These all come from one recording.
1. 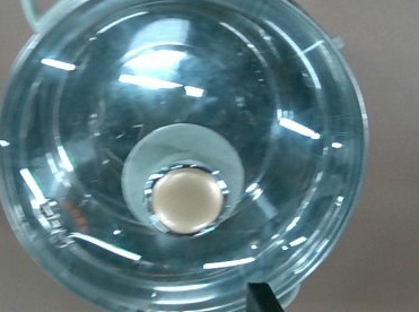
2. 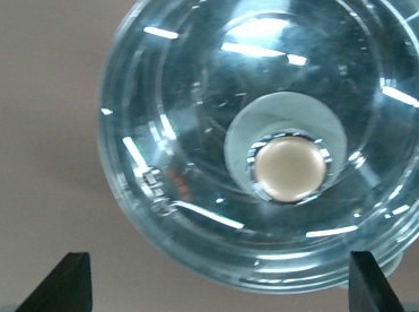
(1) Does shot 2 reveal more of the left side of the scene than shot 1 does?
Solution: yes
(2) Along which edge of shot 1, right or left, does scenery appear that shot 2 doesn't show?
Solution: right
